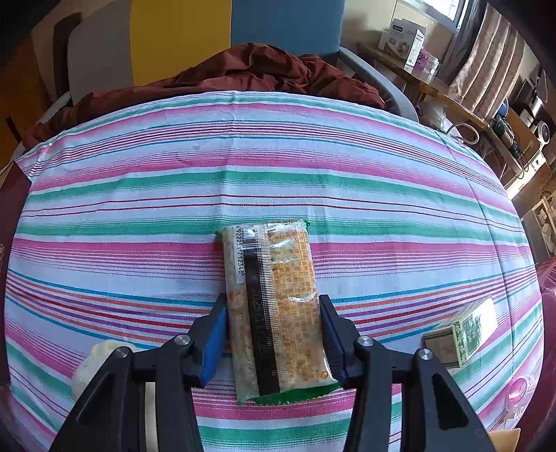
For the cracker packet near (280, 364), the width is 2 inches.
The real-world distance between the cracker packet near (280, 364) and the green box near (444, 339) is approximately 4 inches.
